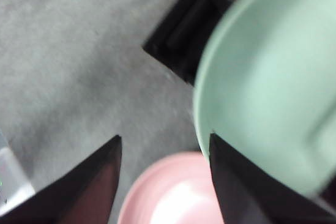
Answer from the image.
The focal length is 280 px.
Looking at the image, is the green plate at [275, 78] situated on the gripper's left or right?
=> Right.
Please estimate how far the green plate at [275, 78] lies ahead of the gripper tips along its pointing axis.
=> 4.9 inches.
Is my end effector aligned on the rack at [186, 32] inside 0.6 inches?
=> No.
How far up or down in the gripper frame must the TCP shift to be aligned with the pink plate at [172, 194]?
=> 7.2 inches down.
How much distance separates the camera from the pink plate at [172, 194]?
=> 13.2 inches.
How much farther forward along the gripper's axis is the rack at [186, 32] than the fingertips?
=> 8.8 inches.
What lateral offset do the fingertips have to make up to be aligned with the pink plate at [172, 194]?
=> 0.4 inches to the right.
